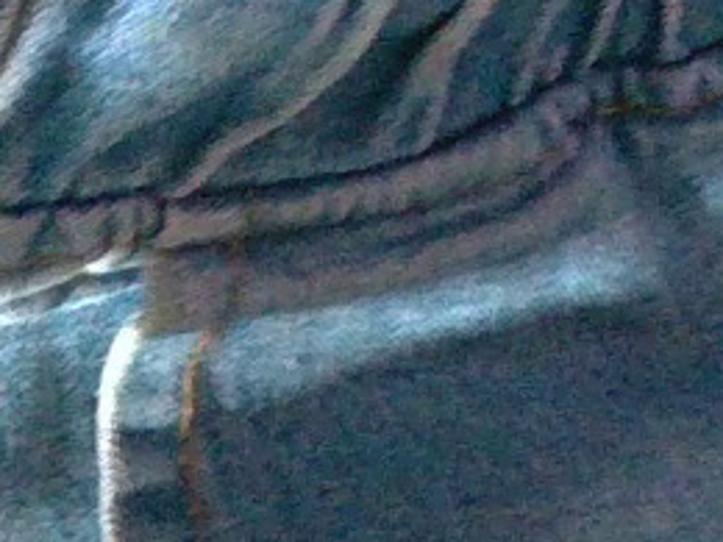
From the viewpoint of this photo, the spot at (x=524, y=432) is 6 in away.
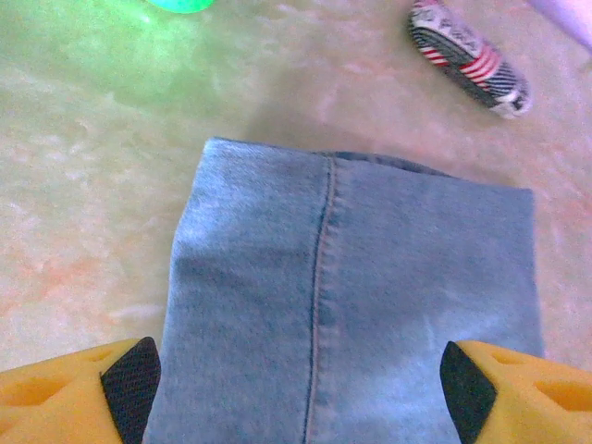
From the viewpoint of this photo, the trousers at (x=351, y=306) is 8 in away.
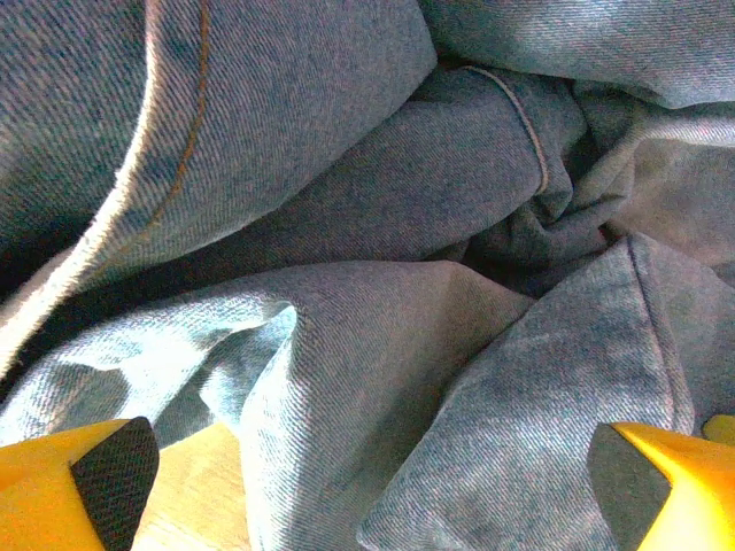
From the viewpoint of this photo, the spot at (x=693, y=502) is 3 in away.
